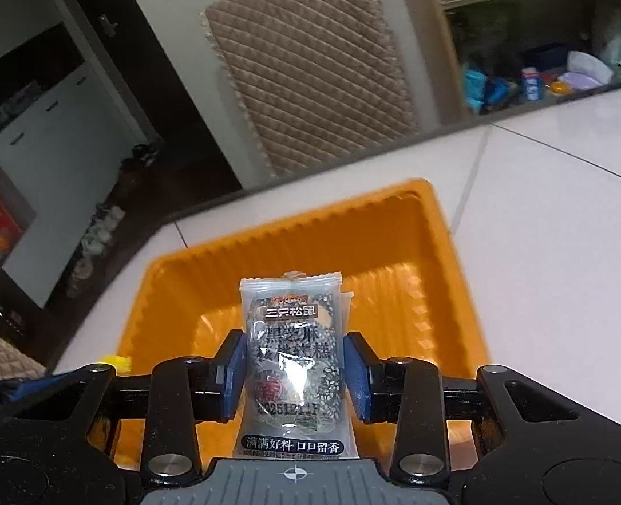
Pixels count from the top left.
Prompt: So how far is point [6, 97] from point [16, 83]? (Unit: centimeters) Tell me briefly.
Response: Measured point to point, point [6, 97] and point [16, 83] are 13.8cm apart.

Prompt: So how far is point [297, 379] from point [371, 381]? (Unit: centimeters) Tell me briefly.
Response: Measured point to point, point [297, 379] and point [371, 381] are 4.0cm apart.

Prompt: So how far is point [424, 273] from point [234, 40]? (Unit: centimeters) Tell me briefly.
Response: Measured point to point, point [424, 273] and point [234, 40] are 87.9cm apart.

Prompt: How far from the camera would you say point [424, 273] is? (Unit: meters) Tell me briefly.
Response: Point [424, 273] lies at roughly 0.338m from the camera.

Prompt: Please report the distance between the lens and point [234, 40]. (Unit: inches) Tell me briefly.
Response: Point [234, 40] is at a depth of 38.1in.

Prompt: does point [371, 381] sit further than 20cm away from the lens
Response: no

